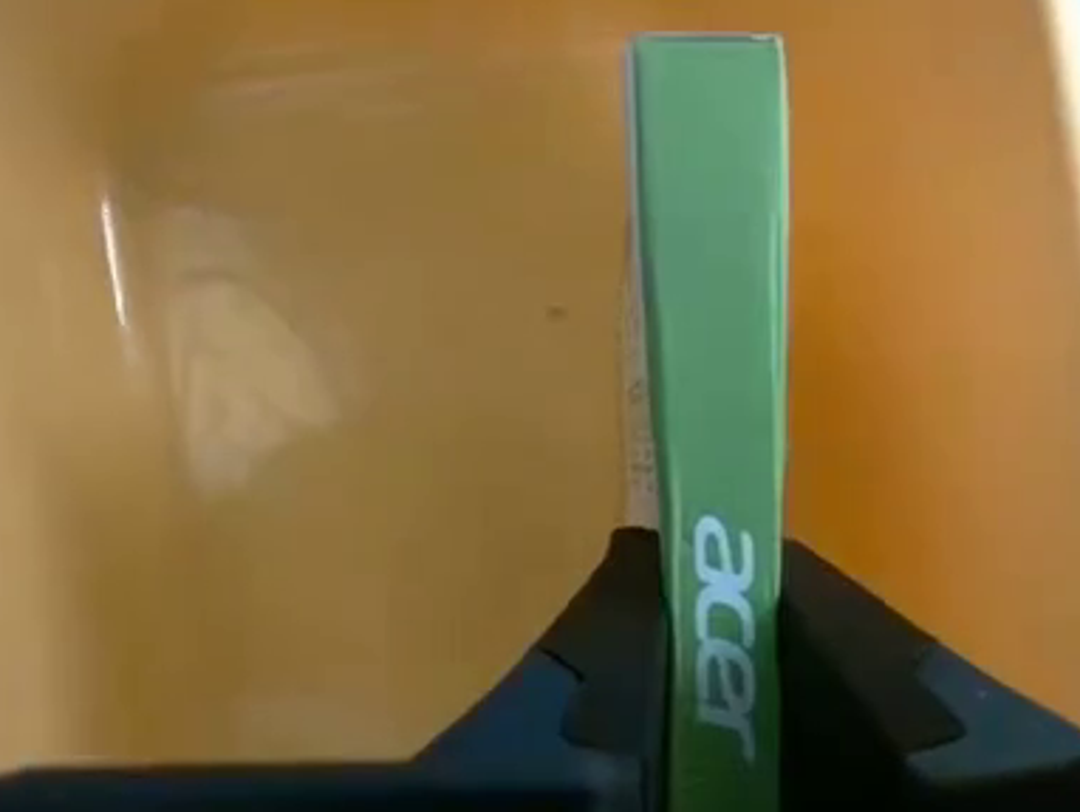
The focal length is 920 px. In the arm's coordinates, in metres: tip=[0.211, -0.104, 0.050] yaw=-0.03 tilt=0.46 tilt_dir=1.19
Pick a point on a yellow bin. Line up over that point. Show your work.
Yellow bin: pixel (21, 462)
Where the gripper would land: (629, 529)
Gap right in the image: about -0.091 m
Gap up in the image: about 0.011 m
Image right, in the arm's axes = (cos(yaw), sin(yaw)) = (cos(-0.03), sin(-0.03)) = (1.000, -0.030)
Image up, in the arm's axes = (-sin(yaw), cos(yaw)) = (0.030, 1.000)
Move = gap right * image right + gap up * image up = -0.091 * (1.000, -0.030) + 0.011 * (0.030, 1.000) = (-0.091, 0.014) m
Goal = tip + move = (0.211, -0.104) + (-0.091, 0.014) = (0.120, -0.090) m
Length of the move = sqrt((-0.091)^2 + 0.014^2) = 0.092 m
Lined up before the move (within 0.02 m)? 0.092 >= 0.02, so no
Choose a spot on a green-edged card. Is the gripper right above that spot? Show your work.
Green-edged card: pixel (705, 292)
Where the gripper would land: (629, 529)
Gap right in the image: about -0.011 m (measured parallel to the ground, though from here the point appears right of the landing spot)
Gap up in the image: about 0.026 m
Image right, in the arm's axes = (cos(yaw), sin(yaw)) = (cos(-0.03), sin(-0.03)) = (1.000, -0.030)
Image up, in the arm's axes = (-sin(yaw), cos(yaw)) = (0.030, 1.000)
Move = gap right * image right + gap up * image up = -0.011 * (1.000, -0.030) + 0.026 * (0.030, 1.000) = (-0.010, 0.026) m
Goal = tip + move = (0.211, -0.104) + (-0.010, 0.026) = (0.201, -0.078) m
Length of the move = sqrt((-0.010)^2 + 0.026^2) = 0.028 m
Lined up (within 0.02 m)? 0.028 >= 0.02, so no
